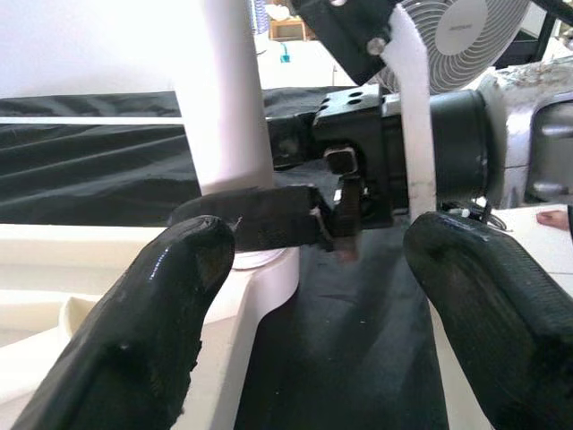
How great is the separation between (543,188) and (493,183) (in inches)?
0.64

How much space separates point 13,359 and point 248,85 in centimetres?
16.2

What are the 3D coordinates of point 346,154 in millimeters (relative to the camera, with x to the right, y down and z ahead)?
(22, -22, 140)

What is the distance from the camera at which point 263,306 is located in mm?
210

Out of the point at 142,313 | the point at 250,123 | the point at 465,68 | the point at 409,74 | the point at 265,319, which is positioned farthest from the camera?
the point at 465,68

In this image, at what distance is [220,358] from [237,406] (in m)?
0.02

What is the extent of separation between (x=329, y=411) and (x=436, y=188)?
0.11 meters

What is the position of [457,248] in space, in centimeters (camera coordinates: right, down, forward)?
(3.5, 0.7, 7.5)

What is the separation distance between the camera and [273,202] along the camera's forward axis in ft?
0.47

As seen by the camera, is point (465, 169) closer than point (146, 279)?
No

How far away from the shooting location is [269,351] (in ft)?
0.64

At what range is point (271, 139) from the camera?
0.18 m

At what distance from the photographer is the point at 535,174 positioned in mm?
133

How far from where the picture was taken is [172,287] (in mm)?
68

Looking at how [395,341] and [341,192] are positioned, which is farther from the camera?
[395,341]

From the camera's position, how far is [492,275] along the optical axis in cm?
6.5

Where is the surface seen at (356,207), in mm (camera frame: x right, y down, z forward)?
(26, -2, 142)

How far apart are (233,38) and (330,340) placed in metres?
0.15

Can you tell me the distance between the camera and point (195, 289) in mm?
77

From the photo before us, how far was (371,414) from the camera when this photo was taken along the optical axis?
164mm

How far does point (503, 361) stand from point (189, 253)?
0.06 meters

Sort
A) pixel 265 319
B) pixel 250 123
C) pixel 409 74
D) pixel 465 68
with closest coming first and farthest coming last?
pixel 409 74 → pixel 250 123 → pixel 265 319 → pixel 465 68

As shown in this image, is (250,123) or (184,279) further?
(250,123)
